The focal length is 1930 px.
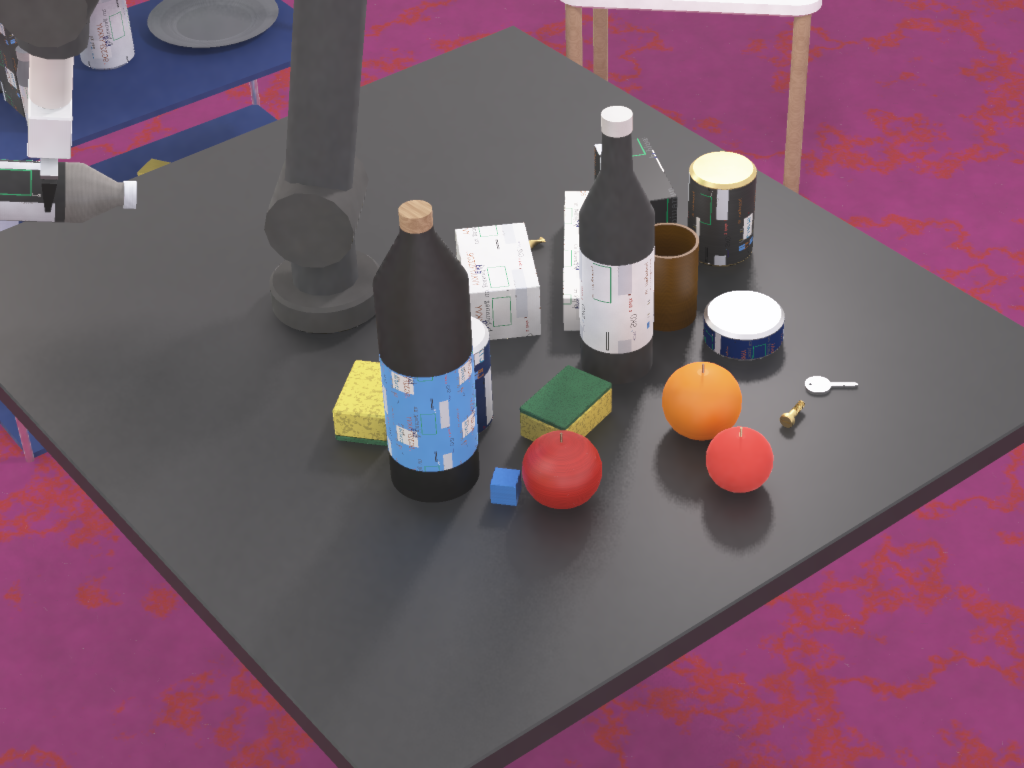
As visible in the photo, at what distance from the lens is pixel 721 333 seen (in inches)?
79.30

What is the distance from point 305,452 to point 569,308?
1.087 ft

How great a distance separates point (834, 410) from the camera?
6.430 ft

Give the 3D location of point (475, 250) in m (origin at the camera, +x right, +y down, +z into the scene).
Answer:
(-0.040, -0.145, 2.090)

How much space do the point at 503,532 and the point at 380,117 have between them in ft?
2.59

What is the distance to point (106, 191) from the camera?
6.800ft

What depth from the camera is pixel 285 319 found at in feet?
6.87

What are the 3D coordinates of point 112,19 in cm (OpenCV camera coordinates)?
(-59.6, -54.4, 287.9)

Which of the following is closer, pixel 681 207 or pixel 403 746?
pixel 403 746

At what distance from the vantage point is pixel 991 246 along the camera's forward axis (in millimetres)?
3379

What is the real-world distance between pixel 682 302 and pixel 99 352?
2.061 ft

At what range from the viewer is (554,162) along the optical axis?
234.4 cm

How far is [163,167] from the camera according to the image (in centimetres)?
236.5

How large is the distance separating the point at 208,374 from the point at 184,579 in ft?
1.01

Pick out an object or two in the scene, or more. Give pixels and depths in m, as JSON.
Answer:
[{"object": "can", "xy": [743, 325], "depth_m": 2.018}]

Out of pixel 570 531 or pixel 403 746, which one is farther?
pixel 570 531

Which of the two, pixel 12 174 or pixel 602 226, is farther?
pixel 12 174

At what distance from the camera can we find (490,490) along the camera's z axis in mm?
1856
